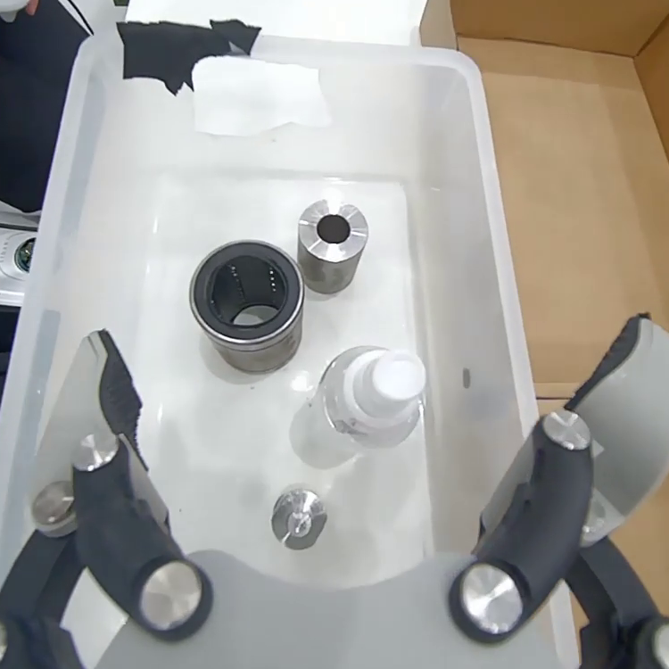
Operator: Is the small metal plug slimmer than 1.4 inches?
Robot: yes
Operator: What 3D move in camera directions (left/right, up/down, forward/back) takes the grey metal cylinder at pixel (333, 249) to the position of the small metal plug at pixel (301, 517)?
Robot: left 0.5 inches; down 4.8 inches; back 1.6 inches
